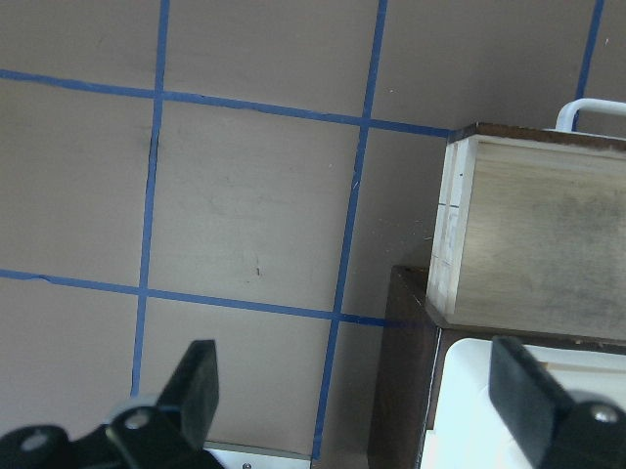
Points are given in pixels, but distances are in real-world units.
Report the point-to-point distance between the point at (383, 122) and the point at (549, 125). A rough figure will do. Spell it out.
Eight inches
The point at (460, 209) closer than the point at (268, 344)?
Yes
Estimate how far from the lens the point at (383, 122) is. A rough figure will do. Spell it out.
Twenty-one inches
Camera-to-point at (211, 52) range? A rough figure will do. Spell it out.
Twenty inches
